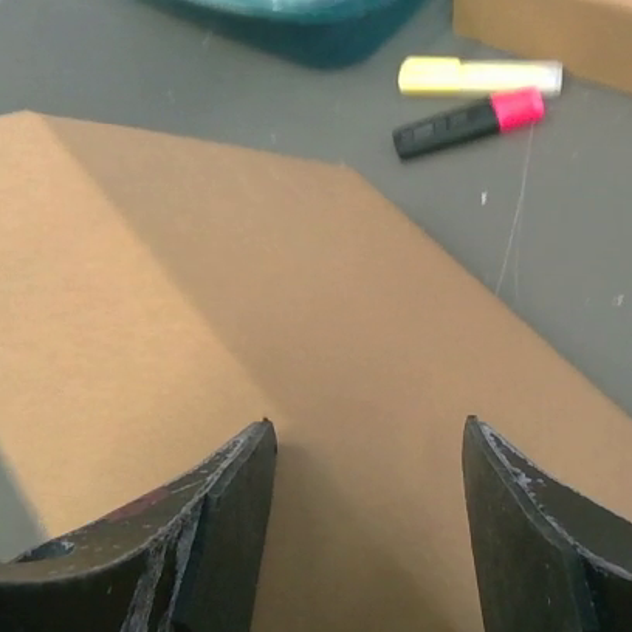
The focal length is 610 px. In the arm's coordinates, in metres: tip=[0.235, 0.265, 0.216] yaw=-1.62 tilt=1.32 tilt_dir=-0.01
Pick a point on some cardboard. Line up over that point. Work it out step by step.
Cardboard: pixel (133, 293)
Going straight down, the gripper lands at: (382, 462)
Gap right in the picture ≈ -0.070 m
Gap up in the picture ≈ 0.046 m
Picture right, in the arm's axes = (cos(yaw), sin(yaw)) = (cos(-1.62), sin(-1.62)) = (-0.049, -0.999)
Picture up, in the arm's axes = (-sin(yaw), cos(yaw)) = (0.999, -0.049)
Move = gap right · picture right + gap up · picture up = -0.070 · (-0.049, -0.999) + 0.046 · (0.999, -0.049) = (0.049, 0.068) m
New position = tip + move = (0.235, 0.265) + (0.049, 0.068) = (0.284, 0.333) m
Length of the move = √(0.049² + 0.068²) = 0.084 m
Already lined up (within 0.02 m)? 0.084 ≥ 0.02, so no
